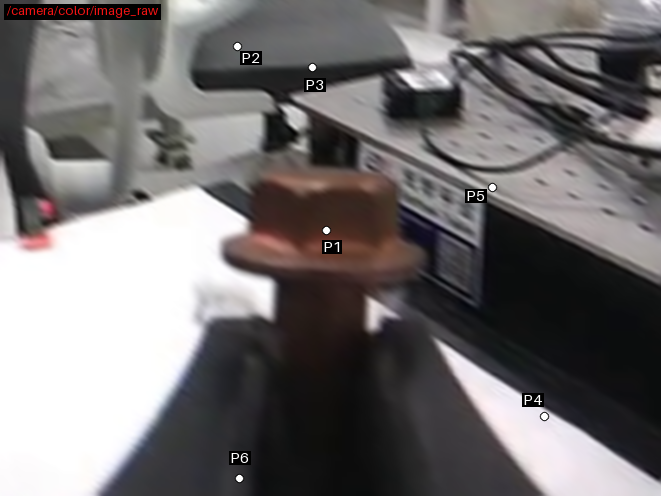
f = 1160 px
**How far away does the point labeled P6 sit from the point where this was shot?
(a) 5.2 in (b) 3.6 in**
b

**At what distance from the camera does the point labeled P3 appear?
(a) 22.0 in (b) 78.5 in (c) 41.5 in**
b

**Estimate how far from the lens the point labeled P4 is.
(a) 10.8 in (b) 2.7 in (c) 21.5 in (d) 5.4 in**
c

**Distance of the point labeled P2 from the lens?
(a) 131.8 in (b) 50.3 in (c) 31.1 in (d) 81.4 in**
d

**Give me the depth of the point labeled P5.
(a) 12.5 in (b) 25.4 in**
b

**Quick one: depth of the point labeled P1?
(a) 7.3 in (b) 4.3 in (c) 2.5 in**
b

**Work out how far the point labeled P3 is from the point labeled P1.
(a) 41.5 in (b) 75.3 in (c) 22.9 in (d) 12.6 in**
b

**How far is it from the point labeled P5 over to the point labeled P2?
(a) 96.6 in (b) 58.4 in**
b

